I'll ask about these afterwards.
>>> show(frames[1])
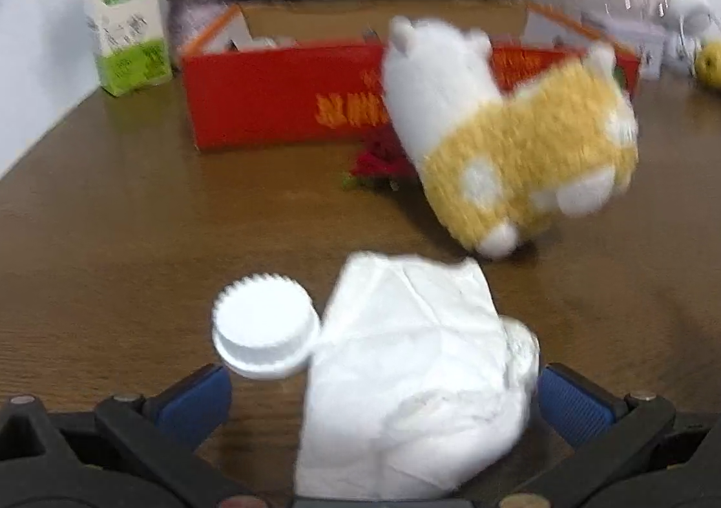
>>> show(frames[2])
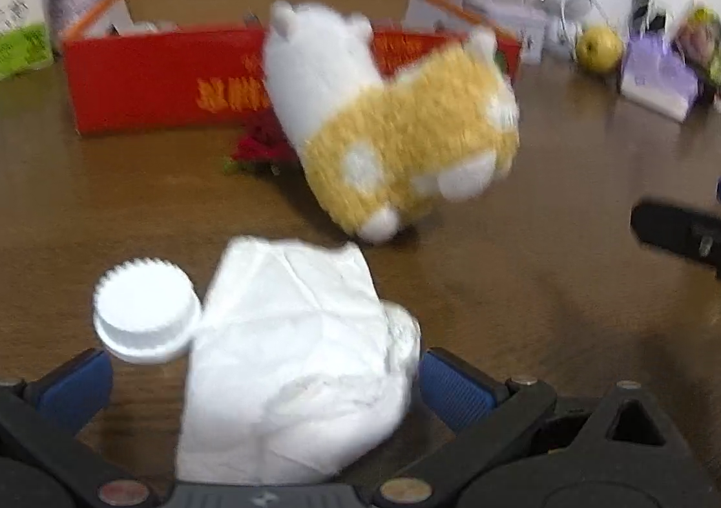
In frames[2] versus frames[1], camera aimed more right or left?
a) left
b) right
b
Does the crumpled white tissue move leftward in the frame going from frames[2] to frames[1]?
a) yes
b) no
b
